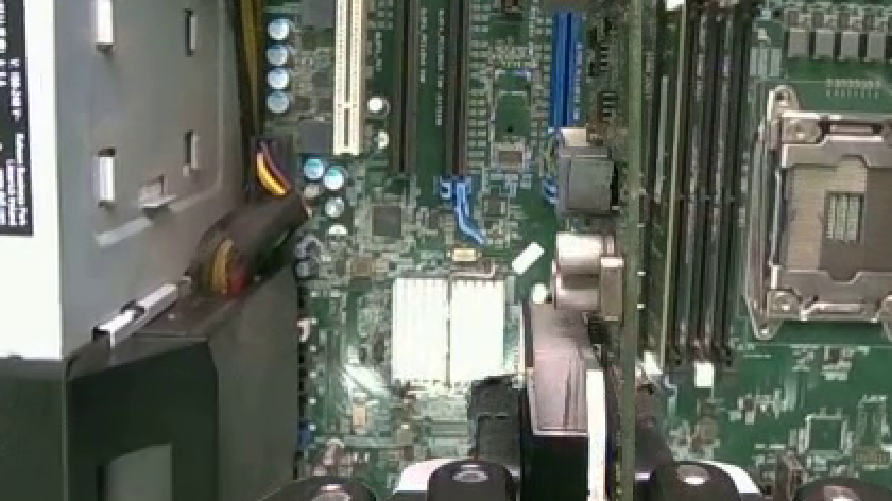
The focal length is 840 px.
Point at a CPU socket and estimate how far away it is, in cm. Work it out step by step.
Pixel: (842, 213)
Opposite edges: (836, 321), (848, 114)
Apparent size = √((848 - 836)² + (321 - 114)²) = 207 px
Physical size ≈ 8.4 cm
Distance from the camera = focal length · physical size / apparent size = 840 · 8.4 / 207 = 34.1 cm
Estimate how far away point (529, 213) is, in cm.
33.1
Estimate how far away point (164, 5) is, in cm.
24.1
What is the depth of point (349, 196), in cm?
32.7
